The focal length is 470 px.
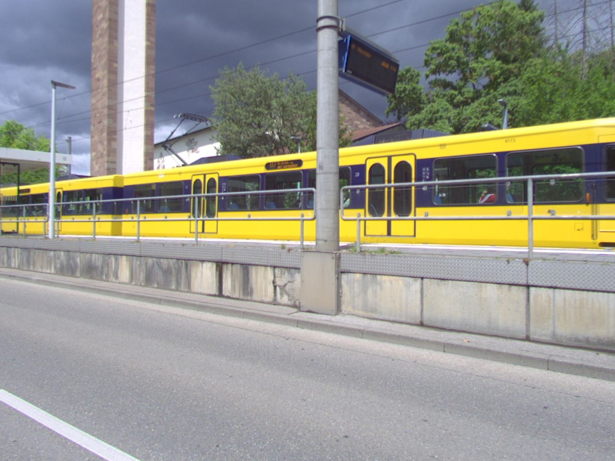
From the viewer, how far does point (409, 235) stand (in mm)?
11863

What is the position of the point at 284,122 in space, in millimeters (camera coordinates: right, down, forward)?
(-1243, -5675, 25371)

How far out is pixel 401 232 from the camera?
12.0m

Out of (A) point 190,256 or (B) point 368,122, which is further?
(B) point 368,122

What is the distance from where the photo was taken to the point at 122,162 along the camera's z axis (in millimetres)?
41320

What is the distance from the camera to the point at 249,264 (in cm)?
760

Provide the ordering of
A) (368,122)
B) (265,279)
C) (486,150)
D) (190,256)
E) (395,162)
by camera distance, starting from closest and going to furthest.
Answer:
(265,279), (190,256), (486,150), (395,162), (368,122)

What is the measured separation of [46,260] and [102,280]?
272cm

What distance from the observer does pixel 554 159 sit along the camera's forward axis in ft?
39.8

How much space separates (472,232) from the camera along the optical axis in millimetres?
10948

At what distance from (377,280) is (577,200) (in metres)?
5.86

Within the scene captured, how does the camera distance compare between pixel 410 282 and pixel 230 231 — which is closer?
pixel 410 282

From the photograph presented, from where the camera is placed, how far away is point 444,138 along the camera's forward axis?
11374 millimetres

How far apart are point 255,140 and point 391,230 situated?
1423 centimetres

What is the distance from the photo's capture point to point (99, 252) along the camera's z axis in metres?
10.3

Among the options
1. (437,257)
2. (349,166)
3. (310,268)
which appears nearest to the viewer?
(437,257)

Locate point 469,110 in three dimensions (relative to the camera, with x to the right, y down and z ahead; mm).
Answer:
(7690, -5550, 22521)

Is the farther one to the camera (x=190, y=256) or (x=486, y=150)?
(x=486, y=150)

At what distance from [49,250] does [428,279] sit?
1000cm

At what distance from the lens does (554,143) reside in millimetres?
9952

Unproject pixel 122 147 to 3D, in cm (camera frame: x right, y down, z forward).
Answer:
(-1630, -712, 4133)

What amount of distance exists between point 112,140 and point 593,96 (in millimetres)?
35745

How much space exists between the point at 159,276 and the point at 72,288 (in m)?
2.23
